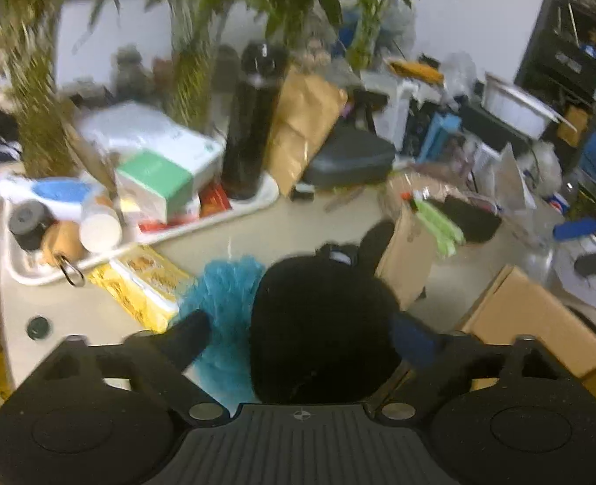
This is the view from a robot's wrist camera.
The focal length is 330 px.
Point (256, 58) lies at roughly 35.6 cm from the camera.
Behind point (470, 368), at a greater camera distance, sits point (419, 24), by 110.0 cm.
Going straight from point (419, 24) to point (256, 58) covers 128.2 cm.
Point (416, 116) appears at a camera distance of 68.6 cm.
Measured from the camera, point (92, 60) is 68.0 cm away.
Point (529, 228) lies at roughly 60.3 cm from the camera.
